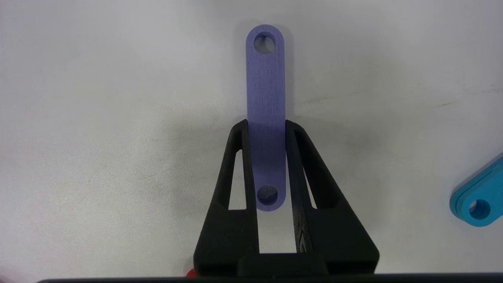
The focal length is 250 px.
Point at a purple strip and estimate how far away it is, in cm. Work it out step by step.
Pixel: (264, 64)
Endpoints: (264, 24), (267, 210)
Span in pixels = √((267 − 264)² + (210 − 24)²) = 186 px
Physical span ≈ 8.6 cm
Distance from the camera = focal length × physical span ÷ span in pixels = 250 × 8.6 ÷ 186 = 11.6 cm
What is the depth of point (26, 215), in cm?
13.6
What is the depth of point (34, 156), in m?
0.133
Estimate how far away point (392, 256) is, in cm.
13.1
